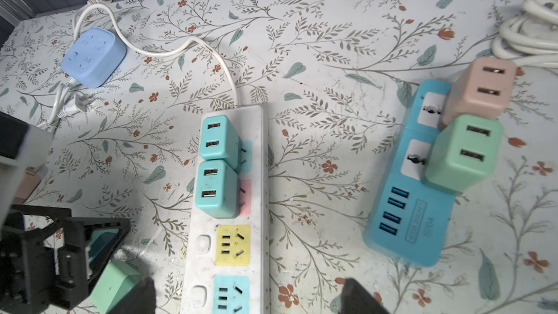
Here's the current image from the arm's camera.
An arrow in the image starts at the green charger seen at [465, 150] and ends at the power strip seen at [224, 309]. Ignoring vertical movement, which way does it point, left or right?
Left.
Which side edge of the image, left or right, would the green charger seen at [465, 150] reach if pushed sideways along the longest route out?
Left.
